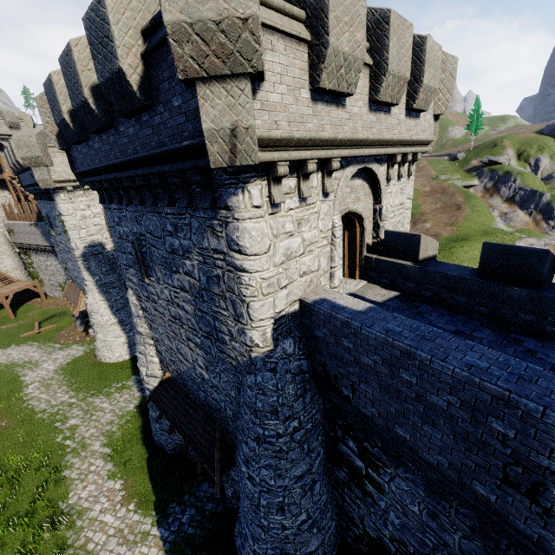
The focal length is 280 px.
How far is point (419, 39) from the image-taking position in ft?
26.9

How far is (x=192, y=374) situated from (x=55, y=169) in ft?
56.6

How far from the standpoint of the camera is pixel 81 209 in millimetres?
20000

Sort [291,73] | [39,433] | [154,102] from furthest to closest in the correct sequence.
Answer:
[39,433]
[154,102]
[291,73]

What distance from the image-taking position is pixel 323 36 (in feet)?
17.0

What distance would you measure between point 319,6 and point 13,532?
21.5m

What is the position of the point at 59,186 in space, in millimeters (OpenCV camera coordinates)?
(-14577, -6115, 18547)

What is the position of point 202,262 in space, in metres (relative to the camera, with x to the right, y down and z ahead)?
(-2.03, -0.41, 7.52)

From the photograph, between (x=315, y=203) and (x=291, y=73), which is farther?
(x=315, y=203)

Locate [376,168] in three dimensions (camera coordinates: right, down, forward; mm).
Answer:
(3304, -3622, 9234)

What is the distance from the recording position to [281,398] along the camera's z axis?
23.7 ft

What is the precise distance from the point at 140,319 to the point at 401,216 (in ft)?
41.9

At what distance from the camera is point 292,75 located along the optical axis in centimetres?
530

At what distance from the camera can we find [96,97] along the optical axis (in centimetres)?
704

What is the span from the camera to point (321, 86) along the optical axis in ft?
18.2

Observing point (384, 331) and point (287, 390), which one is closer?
point (384, 331)

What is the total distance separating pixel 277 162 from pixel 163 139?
2567mm

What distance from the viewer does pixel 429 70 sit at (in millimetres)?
8547

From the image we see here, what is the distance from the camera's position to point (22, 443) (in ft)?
54.0

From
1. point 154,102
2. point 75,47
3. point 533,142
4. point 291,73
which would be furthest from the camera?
point 533,142

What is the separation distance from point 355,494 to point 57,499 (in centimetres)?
1422

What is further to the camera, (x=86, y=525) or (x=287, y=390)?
(x=86, y=525)

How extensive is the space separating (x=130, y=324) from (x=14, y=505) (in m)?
12.4
